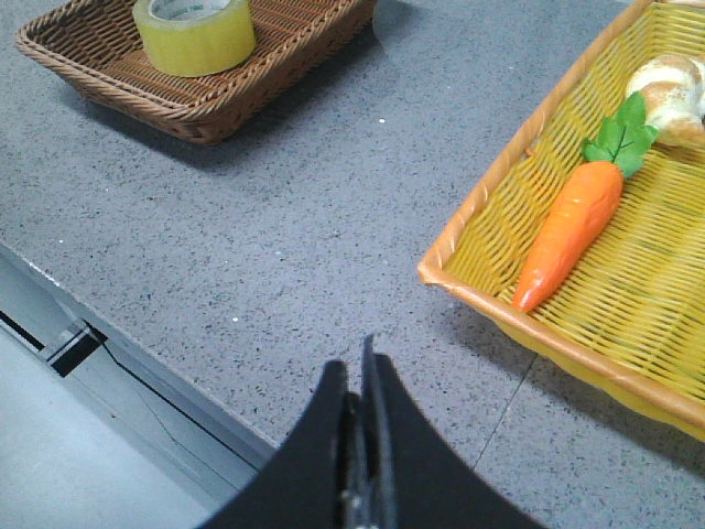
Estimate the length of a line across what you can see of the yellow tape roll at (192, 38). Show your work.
Physical size ≈ 10.6 cm
Opposite edges: (142, 38), (255, 38)
Apparent size = 255 - 142 = 113 px
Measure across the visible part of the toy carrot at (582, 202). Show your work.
Physical size ≈ 3.6 cm
Opposite edges: (562, 191), (610, 218)
Apparent size = √((610 - 562)² + (218 - 191)²) = 55 px
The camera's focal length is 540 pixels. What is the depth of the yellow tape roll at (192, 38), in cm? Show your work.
Depth = focal length × physical size / apparent size = 540 × 10.6 / 113 = 50.7 cm
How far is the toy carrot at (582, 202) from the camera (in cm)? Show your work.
Depth = focal length × physical size / apparent size = 540 × 3.6 / 55 = 35.3 cm
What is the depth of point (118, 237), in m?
0.42
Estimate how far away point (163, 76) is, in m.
0.54
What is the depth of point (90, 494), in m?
1.08
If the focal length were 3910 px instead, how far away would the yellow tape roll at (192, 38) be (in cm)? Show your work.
Depth = focal length × physical size / apparent size = 3910 × 10.6 / 113 = 366.8 cm
